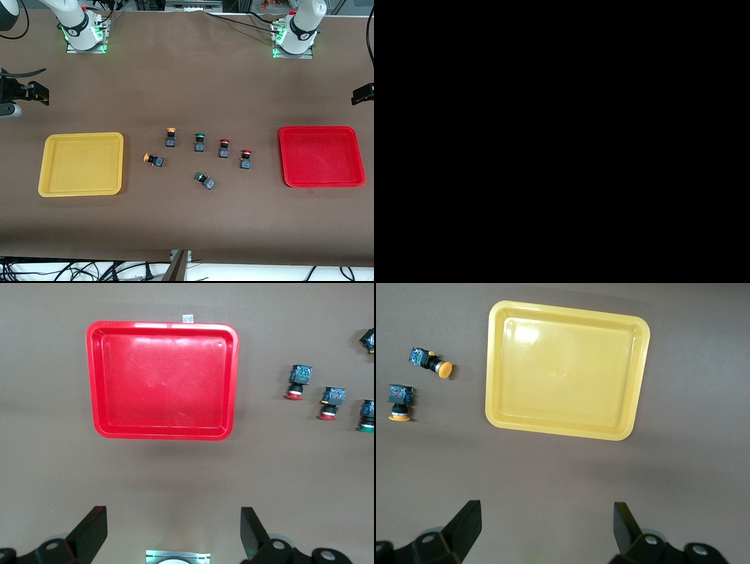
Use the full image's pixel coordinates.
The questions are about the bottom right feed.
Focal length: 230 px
1. Move the jaws to point at the empty yellow tray near (566,371): how far each way? Tell me briefly.
Jog 18 mm to the right and 138 mm up.
2. Give me the range from the camera to the empty yellow tray near (566,371). Tell me briefly.
About 508 mm.
